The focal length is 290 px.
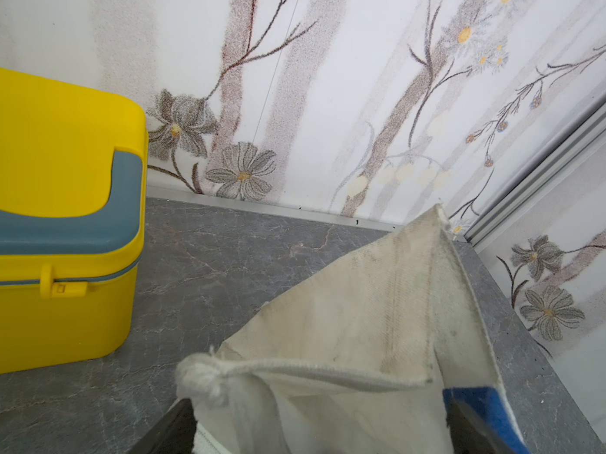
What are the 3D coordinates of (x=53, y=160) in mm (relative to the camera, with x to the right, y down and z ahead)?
(-159, -40, 196)

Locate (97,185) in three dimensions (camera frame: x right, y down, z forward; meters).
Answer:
(-0.133, -0.026, 0.198)

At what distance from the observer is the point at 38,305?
0.638ft

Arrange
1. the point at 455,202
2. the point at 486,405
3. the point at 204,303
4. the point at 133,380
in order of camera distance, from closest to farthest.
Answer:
the point at 486,405
the point at 133,380
the point at 204,303
the point at 455,202

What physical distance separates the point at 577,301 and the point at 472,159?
1.065 ft

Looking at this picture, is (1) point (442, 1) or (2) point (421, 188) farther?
(2) point (421, 188)

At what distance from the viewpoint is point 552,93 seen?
475 mm

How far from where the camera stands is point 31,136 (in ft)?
0.655

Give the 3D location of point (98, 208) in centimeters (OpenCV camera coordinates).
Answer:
(-12.6, -1.1, 18.9)

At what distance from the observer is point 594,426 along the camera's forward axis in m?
0.510

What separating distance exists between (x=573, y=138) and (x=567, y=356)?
402 mm

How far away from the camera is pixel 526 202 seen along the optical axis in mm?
607

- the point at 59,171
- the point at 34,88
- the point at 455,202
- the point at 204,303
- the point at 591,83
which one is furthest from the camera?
the point at 455,202

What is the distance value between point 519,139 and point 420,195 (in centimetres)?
21.4

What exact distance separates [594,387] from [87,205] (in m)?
0.798

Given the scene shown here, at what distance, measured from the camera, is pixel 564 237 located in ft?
1.799

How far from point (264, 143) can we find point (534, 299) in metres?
0.634

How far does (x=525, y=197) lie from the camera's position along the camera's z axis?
0.607 metres

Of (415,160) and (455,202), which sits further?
(455,202)

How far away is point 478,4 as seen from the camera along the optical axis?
1.154 feet

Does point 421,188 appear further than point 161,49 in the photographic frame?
Yes

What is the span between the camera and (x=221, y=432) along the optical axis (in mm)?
184

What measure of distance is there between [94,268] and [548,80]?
655 millimetres
